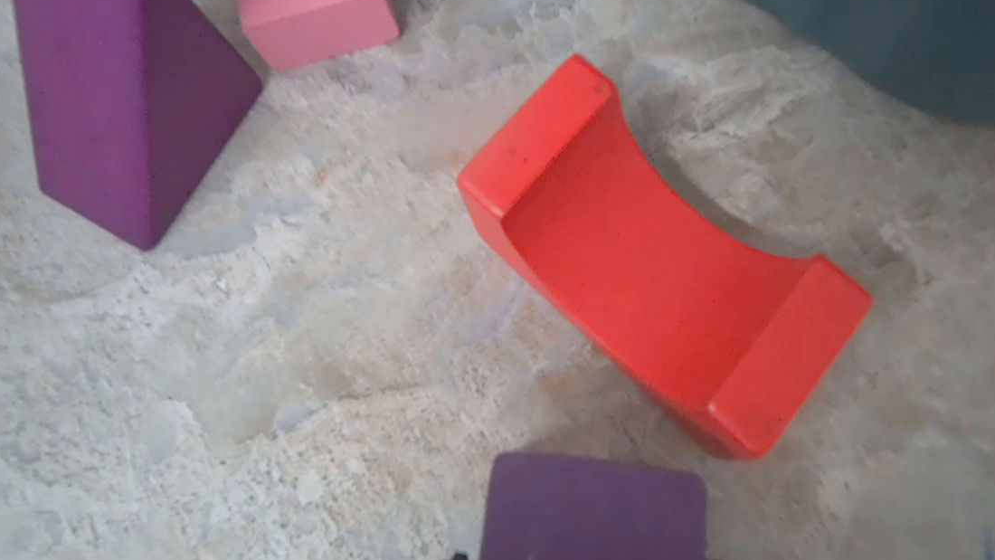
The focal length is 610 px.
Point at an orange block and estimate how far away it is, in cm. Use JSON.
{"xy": [721, 321], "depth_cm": 9.8}
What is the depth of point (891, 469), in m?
0.11
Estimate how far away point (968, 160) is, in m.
0.13
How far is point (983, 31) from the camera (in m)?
0.09
